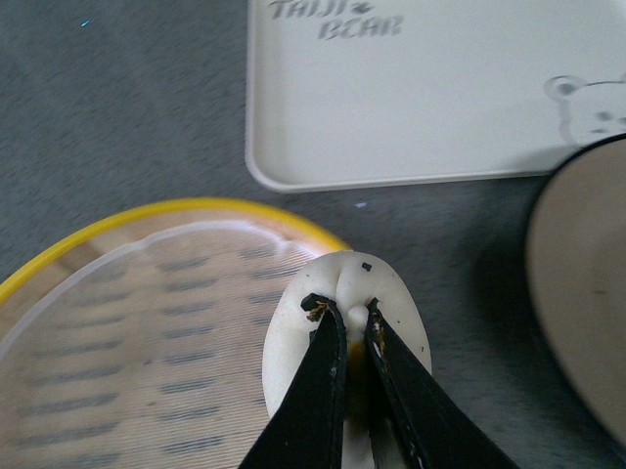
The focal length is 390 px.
(1) When you look at this picture and think about how far things are from the camera, which would you say is nearer, the cream-white bun seen at x=294, y=337 or the steamer basket seen at x=118, y=323?
Solution: The cream-white bun.
(2) Is point x=82, y=40 or point x=302, y=390 the nearer one?
Solution: Point x=302, y=390.
(3) From point x=302, y=390, how far is the steamer basket seen at x=118, y=323? (in millimetres)
Solution: 188 millimeters.
